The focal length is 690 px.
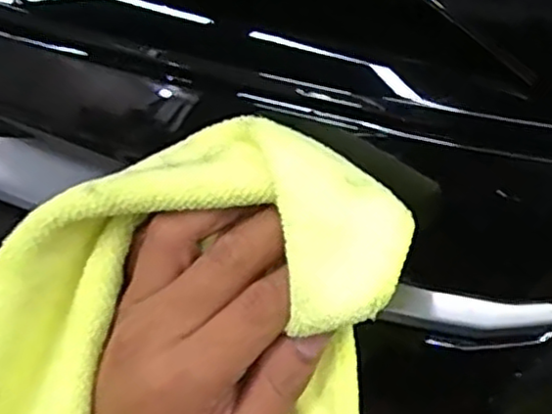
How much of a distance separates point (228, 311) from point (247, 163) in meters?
0.05

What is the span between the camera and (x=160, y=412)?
0.26 metres

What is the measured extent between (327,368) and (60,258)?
0.11 m

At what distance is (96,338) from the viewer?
11.25 inches

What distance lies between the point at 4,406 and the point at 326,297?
0.422 feet

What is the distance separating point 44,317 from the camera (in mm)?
288

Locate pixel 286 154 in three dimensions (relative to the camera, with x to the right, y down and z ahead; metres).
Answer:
(0.006, -0.020, 0.259)

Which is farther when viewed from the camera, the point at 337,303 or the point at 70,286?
the point at 70,286

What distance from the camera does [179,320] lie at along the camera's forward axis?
0.873ft

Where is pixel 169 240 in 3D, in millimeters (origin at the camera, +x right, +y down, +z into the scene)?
(-36, 11, 275)

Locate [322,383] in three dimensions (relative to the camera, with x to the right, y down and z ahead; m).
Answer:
(0.021, 0.070, 0.284)

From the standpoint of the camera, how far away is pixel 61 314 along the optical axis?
290mm

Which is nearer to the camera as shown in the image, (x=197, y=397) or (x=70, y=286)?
(x=197, y=397)

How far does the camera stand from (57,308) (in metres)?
0.29

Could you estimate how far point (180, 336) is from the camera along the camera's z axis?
0.27m

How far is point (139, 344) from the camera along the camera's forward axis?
10.65 inches

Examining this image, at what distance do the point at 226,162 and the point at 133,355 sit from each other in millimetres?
76

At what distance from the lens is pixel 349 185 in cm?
25.0

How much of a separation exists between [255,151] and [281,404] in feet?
0.31

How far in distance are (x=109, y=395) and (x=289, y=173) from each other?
103mm
